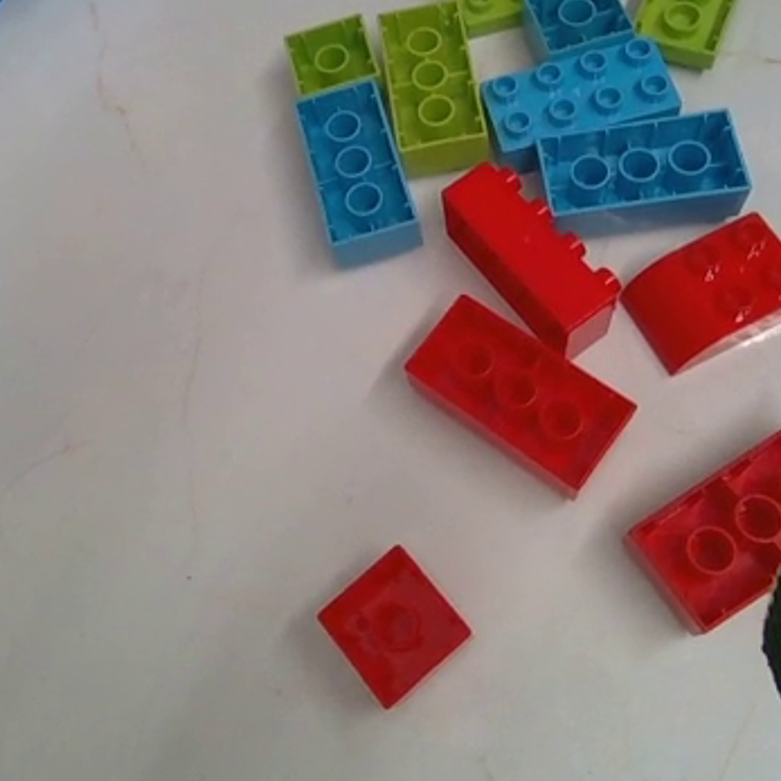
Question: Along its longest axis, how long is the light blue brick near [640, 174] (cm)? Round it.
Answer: around 6 cm

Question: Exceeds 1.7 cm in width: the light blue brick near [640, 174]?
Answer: yes

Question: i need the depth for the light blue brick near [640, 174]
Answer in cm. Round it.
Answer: around 30 cm

